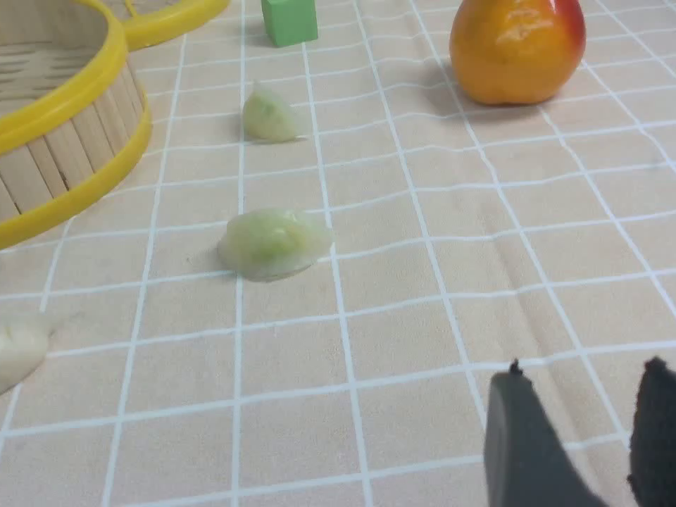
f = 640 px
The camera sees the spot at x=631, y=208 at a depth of 13 in.
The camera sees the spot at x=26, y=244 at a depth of 14 in.
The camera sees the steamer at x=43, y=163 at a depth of 13 in.
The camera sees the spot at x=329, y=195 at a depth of 14 in.
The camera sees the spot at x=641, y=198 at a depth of 13 in.
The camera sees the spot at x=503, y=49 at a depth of 14 in.
